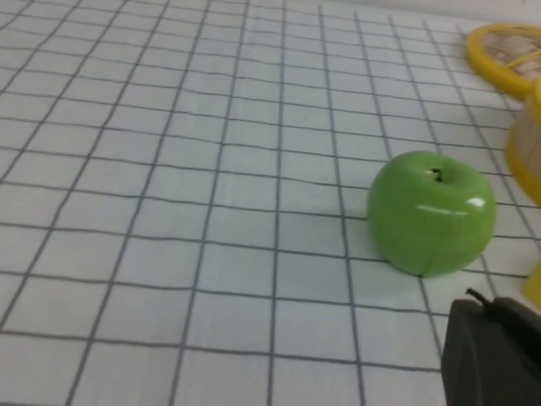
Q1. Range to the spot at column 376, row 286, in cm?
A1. Looks like 31.8 centimetres.

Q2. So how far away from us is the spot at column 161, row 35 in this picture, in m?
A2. The depth is 0.559 metres.

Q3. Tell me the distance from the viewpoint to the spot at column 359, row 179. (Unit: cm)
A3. Depth: 40.2 centimetres.

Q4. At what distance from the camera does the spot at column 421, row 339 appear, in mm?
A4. About 291 millimetres.

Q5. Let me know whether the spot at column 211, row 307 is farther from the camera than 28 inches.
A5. No.

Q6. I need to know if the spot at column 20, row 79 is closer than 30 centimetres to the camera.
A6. No.

